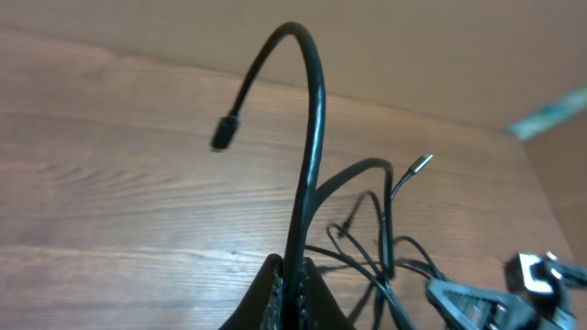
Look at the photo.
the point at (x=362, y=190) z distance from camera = 24.5 in.
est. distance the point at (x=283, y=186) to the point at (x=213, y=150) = 5.7 in.
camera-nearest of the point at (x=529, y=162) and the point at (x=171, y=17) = The point at (x=171, y=17).
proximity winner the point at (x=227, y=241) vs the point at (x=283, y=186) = The point at (x=227, y=241).
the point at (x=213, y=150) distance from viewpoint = 21.5 in.
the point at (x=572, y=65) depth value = 26.9 in.
